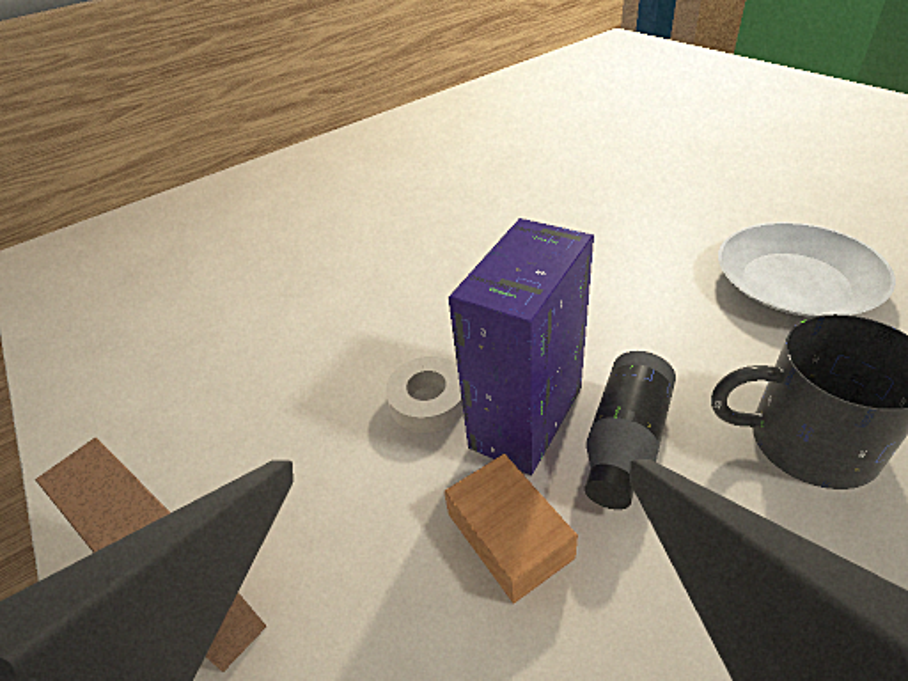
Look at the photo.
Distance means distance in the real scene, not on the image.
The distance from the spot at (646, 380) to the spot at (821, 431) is 10.7 cm.
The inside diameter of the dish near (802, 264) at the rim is 13.5 cm.
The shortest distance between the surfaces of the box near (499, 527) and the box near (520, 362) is 1.0 cm.
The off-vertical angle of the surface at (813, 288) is 90°.
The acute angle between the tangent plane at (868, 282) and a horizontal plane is 37°.
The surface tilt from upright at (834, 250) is 52°.
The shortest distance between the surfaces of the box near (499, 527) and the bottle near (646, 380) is 2.8 cm.
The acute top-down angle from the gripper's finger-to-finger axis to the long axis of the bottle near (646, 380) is 66°.
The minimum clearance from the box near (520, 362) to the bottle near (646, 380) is 2.0 cm.
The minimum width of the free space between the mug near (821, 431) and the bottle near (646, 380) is 2.7 cm.
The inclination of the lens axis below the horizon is 43°.
